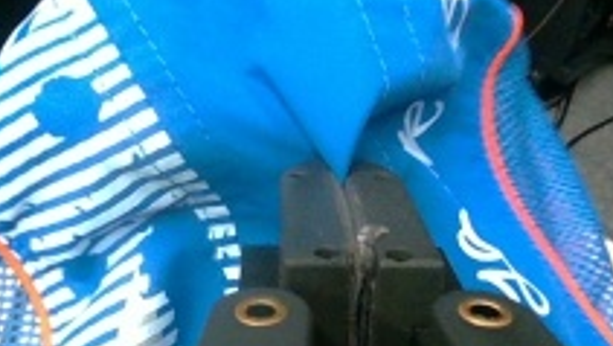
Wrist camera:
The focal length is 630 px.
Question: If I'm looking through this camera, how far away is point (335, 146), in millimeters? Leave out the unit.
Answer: 117

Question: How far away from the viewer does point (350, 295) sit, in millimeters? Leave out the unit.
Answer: 81

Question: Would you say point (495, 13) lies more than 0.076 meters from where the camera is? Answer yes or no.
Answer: yes

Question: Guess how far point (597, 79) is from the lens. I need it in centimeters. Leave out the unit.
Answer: 175.2

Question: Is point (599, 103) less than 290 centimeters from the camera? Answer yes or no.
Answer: yes

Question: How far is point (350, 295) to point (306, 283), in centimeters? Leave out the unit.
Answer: 0.6

